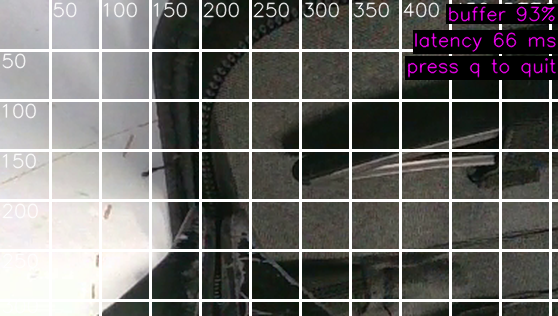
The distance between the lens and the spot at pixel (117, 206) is 14.8 centimeters.
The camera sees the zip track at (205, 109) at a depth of 12.8 centimeters.
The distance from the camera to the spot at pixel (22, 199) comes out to 14.1 centimeters.
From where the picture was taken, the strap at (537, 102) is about 13.7 centimeters away.
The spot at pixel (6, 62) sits 12.3 centimeters from the camera.
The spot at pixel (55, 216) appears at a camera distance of 14.5 centimeters.
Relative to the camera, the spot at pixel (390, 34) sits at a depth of 13.3 centimeters.
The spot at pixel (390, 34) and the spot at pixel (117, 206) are 7.6 centimeters apart.
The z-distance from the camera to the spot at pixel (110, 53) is 12.7 centimeters.
